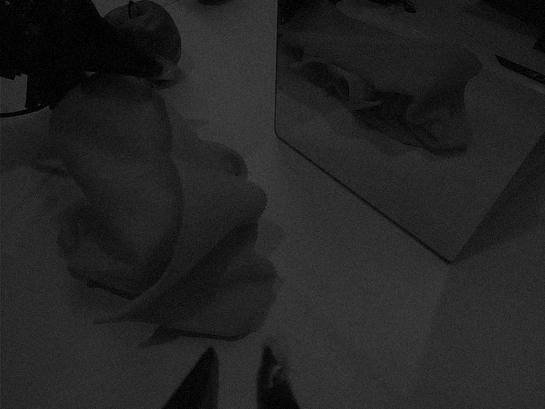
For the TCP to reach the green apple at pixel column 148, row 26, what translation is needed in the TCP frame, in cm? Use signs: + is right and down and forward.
(-12.4, -3.0, +34.7)

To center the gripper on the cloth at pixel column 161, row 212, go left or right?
left

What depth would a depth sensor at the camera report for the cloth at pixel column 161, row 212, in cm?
24.4

